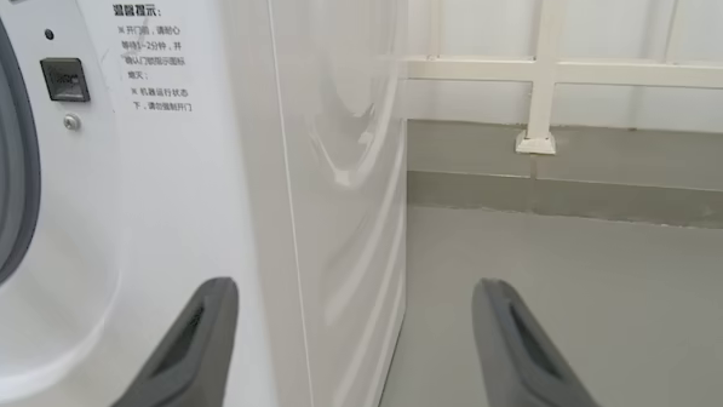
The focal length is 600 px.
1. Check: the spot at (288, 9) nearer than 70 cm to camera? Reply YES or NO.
YES.
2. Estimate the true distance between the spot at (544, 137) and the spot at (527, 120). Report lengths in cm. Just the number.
4.1
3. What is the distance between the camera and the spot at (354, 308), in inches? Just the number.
18.9
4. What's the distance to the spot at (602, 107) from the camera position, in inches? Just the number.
42.2
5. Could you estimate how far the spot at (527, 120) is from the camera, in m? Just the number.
1.012
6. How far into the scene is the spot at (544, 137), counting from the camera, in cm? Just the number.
101.5
